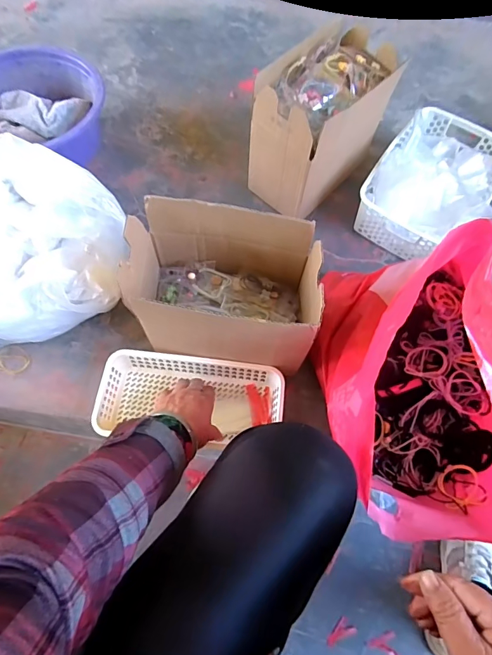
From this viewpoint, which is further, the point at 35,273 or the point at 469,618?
the point at 35,273

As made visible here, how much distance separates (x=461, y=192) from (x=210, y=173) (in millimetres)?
487

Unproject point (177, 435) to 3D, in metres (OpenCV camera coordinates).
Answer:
(-0.081, 0.128, 0.479)

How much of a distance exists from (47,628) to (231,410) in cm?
41.7

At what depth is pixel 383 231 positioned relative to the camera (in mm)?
728

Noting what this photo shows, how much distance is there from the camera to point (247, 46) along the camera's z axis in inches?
39.24

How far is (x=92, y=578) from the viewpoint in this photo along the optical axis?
308mm

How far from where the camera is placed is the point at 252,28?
1.033 m

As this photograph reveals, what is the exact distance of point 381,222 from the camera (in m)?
0.709

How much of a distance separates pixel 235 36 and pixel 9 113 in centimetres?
58.1

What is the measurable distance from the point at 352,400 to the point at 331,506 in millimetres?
113

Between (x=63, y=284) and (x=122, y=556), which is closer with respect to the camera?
(x=122, y=556)

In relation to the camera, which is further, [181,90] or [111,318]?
[181,90]

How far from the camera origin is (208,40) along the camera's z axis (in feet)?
3.294

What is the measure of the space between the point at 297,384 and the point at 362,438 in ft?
0.810

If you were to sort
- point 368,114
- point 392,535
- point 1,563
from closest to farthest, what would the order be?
point 1,563, point 392,535, point 368,114

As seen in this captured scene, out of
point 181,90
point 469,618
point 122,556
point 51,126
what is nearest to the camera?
point 469,618

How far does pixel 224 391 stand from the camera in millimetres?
642

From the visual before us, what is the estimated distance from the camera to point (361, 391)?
420mm

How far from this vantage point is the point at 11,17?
1.021 metres

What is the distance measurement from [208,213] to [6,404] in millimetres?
440

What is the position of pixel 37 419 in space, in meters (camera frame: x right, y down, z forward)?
(-0.331, 0.145, 0.643)

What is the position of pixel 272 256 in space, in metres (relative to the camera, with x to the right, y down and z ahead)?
(0.038, -0.102, 0.580)
